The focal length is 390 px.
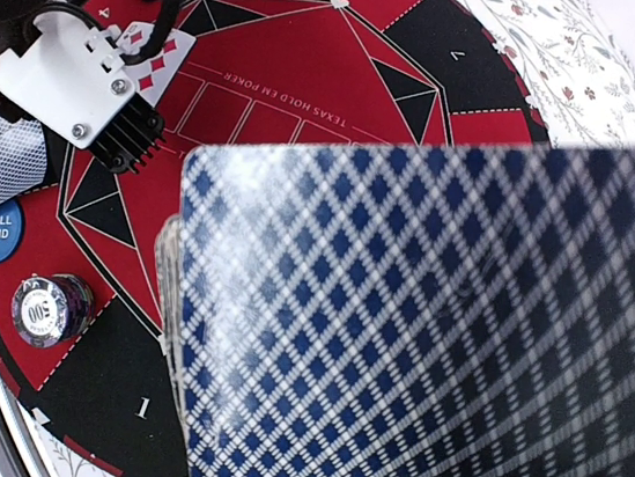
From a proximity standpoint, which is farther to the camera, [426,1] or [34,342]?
[426,1]

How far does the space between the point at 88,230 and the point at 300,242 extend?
0.230m

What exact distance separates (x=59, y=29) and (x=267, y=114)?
0.493ft

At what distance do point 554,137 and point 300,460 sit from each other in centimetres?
35.6

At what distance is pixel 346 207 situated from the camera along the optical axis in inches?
1.63

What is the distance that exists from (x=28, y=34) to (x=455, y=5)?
1.133 ft

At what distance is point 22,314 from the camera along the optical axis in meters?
0.177

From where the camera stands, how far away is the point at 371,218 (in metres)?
0.041

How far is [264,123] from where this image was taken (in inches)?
10.08

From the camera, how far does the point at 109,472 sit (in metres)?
0.194

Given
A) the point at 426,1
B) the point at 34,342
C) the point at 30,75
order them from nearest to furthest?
the point at 30,75, the point at 34,342, the point at 426,1

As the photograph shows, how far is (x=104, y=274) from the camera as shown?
0.219 metres

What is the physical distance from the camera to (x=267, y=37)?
0.271 m

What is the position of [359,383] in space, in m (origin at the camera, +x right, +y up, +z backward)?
(0.005, -0.017, -0.045)

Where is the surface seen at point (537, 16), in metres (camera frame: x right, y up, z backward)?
(0.242, 0.243, -0.340)

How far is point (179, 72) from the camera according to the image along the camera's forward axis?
0.834 feet

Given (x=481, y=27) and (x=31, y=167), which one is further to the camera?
(x=481, y=27)

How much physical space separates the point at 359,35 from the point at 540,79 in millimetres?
184

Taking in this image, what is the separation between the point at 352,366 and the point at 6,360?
0.266 meters

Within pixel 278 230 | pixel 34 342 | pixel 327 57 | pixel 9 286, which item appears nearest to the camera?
pixel 278 230

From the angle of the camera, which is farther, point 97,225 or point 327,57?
point 327,57

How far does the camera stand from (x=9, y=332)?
0.653 feet

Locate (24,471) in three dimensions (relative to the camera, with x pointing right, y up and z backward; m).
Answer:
(-0.215, -0.172, -0.199)
